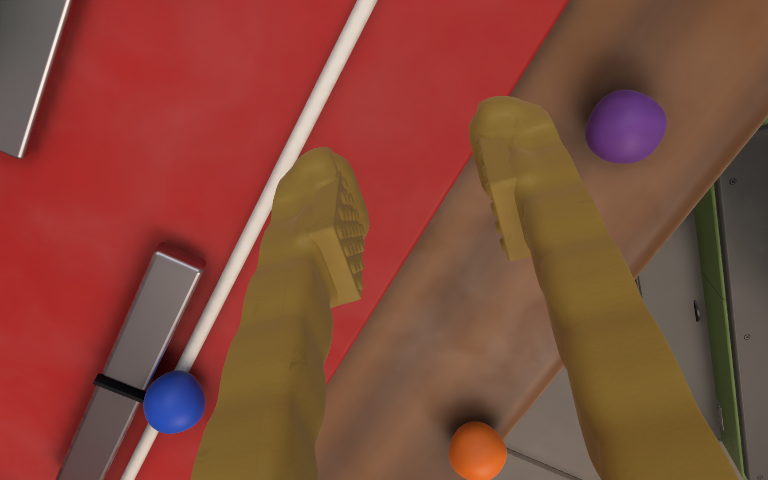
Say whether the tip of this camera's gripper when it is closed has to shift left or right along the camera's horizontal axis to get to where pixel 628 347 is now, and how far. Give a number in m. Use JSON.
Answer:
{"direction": "right", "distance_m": 0.021}

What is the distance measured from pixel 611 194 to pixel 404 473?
0.551ft

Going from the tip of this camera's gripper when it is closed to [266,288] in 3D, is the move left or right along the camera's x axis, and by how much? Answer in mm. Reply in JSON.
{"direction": "left", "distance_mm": 29}

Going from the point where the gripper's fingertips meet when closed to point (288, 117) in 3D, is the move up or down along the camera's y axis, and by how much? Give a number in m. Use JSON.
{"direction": "up", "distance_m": 0.028}

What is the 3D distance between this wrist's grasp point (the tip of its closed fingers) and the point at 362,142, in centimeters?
9.1

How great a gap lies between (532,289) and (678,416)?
222mm

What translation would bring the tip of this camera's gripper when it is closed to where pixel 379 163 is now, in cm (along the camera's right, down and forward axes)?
(-1.0, -1.3, 9.1)

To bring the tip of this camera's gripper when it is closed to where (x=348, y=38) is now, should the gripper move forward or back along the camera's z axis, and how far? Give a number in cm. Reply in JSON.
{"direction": "forward", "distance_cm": 6.7}

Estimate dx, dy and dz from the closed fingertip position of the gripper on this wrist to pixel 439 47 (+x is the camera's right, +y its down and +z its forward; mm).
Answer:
(11, -50, 71)

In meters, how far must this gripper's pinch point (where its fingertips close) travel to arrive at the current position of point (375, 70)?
0.09

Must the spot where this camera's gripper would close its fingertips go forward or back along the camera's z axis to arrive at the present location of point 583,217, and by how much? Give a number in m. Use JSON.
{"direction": "back", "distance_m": 0.057}

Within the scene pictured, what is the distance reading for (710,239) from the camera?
3.051 ft

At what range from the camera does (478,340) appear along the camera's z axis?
30.8cm

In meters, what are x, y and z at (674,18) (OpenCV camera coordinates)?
(0.100, -0.076, 0.244)

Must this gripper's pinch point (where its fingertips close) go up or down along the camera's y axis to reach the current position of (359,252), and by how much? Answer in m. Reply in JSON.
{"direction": "down", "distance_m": 0.018}

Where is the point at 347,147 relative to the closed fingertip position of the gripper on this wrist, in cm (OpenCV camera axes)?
(-2.1, -1.8, 8.9)

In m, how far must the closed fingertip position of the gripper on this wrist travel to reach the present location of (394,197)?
0.10

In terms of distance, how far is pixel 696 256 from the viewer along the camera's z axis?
3.288 ft

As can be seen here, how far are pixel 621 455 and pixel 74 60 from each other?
23.5cm

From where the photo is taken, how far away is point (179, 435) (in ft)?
1.08
